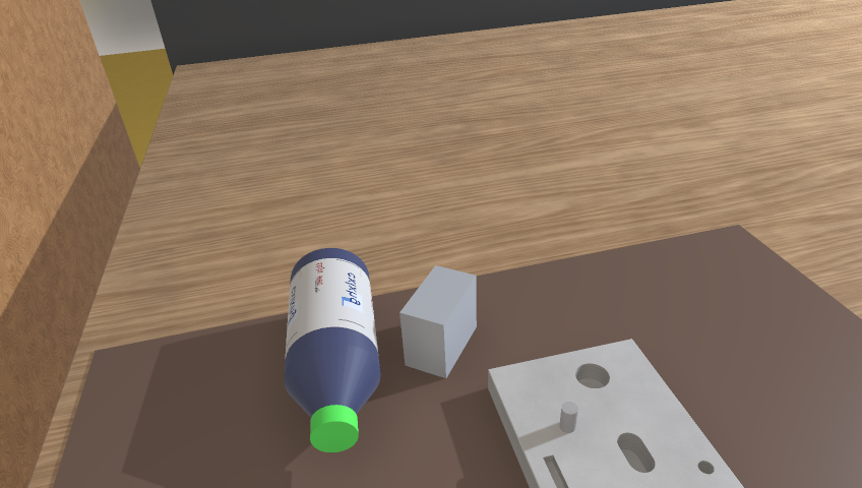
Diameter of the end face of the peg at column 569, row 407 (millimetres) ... 10
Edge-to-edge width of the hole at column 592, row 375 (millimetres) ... 24
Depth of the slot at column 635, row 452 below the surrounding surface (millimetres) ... 17
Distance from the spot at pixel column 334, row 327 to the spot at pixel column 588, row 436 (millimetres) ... 181
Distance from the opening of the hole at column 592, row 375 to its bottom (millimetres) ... 16
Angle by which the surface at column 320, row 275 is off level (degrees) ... 6
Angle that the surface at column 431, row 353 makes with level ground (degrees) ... 90
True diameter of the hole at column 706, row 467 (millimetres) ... 9
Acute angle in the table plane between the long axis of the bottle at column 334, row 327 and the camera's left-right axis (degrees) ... 81
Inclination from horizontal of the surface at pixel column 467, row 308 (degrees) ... 90
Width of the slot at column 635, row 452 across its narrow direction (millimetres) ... 16
